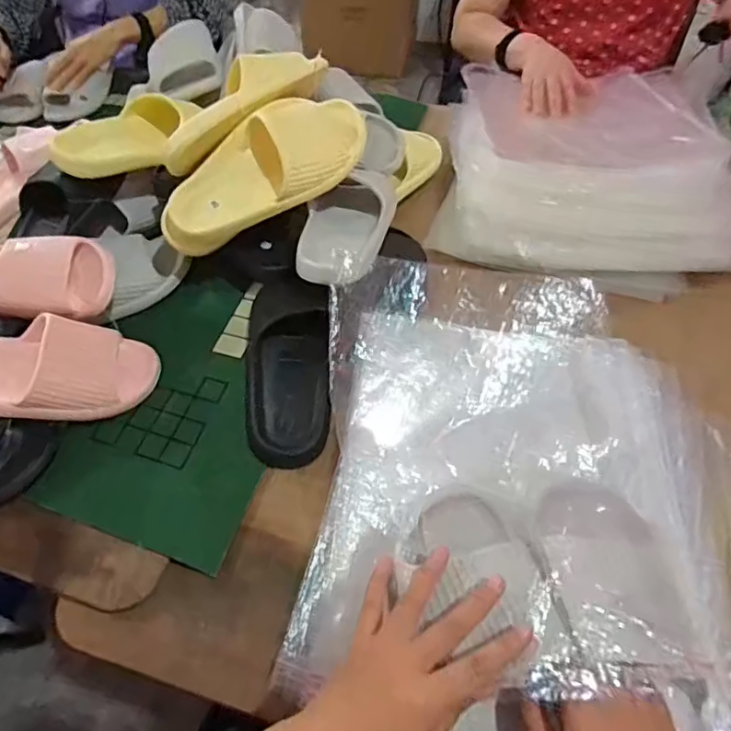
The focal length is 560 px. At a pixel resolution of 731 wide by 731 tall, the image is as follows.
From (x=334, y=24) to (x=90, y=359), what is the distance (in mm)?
1983

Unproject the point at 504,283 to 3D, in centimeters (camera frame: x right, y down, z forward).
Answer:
(13.8, -8.4, 58.7)

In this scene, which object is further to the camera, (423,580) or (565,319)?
(565,319)

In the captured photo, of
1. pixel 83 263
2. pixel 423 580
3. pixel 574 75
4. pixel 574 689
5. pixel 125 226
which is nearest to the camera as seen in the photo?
pixel 574 689

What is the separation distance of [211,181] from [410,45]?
73.49 inches

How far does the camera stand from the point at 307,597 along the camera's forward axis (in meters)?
0.49

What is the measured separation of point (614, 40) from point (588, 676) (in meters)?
1.02

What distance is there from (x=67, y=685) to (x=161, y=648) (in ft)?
2.30

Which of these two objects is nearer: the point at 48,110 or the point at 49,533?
the point at 49,533

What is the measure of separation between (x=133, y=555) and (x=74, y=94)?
892mm

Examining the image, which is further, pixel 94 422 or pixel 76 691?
pixel 76 691

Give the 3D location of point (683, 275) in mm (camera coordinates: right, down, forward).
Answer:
(374, -108, 712)

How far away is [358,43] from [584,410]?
80.33 inches

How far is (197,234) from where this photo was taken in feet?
2.11

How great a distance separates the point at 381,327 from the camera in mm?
539

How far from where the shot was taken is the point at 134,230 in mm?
727

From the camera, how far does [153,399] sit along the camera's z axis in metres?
0.61

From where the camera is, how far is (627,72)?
3.042 feet

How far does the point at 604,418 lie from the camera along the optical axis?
0.54 metres

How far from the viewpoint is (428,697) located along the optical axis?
1.119 feet

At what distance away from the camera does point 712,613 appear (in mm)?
492

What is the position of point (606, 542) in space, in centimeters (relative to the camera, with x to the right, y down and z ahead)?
(16.7, 12.5, 41.9)

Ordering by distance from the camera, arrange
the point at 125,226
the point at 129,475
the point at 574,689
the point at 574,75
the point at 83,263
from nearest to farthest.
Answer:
the point at 574,689 < the point at 129,475 < the point at 83,263 < the point at 125,226 < the point at 574,75
